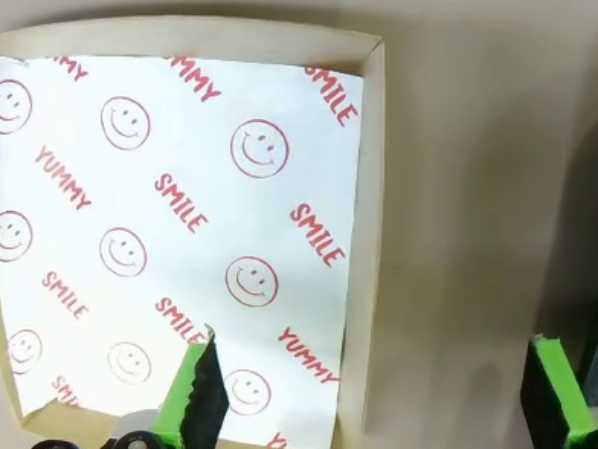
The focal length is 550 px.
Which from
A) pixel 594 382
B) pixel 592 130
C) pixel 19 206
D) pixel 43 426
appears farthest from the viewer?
pixel 43 426

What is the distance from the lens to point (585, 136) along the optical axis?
0.460 feet

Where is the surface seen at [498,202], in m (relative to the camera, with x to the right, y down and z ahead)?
(0.057, -0.006, 0.152)

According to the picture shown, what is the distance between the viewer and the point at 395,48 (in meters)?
0.144

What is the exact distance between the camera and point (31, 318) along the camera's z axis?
0.201 metres

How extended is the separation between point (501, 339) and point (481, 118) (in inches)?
2.82

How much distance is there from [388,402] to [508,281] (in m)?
0.060

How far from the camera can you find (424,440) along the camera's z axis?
186mm

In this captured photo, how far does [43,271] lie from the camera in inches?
7.65

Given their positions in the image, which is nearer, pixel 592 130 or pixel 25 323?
pixel 592 130

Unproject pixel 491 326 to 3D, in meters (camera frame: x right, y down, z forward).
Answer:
(0.060, 0.033, 0.166)

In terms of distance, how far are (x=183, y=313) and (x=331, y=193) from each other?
6.8 centimetres

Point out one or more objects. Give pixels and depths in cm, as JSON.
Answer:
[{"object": "empty carton", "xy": [374, 205], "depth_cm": 15.8}]

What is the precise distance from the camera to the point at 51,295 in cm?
19.7

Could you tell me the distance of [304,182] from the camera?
162mm

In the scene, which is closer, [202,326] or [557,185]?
[557,185]

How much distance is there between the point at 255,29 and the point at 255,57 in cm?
1.1

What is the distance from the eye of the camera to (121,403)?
0.209 m
